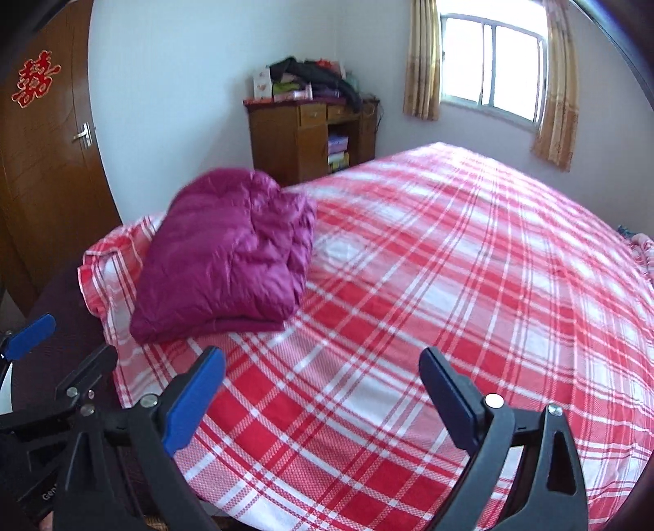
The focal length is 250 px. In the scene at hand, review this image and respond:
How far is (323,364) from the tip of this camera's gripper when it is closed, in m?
0.148

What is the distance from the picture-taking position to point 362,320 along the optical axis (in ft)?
0.991

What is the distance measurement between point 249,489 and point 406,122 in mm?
2658

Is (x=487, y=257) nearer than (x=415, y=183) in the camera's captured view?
Yes

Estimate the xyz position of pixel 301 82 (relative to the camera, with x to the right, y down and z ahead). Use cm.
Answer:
(-12.4, -152.7, 149.4)

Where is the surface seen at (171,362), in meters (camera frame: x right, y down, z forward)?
(-0.167, 0.095, 0.240)

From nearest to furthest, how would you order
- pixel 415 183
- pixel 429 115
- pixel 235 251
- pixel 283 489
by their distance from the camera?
1. pixel 283 489
2. pixel 235 251
3. pixel 415 183
4. pixel 429 115

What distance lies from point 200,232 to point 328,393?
0.238 metres

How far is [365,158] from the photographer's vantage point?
7.399ft

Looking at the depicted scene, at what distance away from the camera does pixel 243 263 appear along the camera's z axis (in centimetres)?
24.3

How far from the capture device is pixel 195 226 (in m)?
0.295

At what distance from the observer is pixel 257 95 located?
1.534 m

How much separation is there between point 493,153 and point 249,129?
212.7 cm

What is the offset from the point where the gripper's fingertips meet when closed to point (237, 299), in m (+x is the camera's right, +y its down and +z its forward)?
(-0.076, -0.018, 0.099)

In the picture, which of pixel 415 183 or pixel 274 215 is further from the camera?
pixel 415 183

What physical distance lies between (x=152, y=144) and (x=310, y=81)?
127.2 cm

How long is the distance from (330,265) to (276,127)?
1693 mm

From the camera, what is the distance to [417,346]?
0.880 feet

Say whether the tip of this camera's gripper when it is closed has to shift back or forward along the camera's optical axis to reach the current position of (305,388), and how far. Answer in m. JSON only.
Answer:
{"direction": "forward", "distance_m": 0.118}

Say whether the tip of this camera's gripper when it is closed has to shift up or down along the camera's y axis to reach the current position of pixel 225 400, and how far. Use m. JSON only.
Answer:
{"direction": "down", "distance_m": 0.082}

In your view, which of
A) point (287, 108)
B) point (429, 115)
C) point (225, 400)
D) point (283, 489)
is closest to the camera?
point (283, 489)

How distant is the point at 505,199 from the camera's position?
58.3 centimetres

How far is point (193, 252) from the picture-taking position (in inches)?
9.93

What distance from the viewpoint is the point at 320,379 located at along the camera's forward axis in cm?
25.4

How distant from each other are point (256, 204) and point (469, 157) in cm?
117.8

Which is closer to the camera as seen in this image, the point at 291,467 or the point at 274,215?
the point at 291,467

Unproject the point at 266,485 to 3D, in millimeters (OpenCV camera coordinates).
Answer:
(-47, 189, 169)
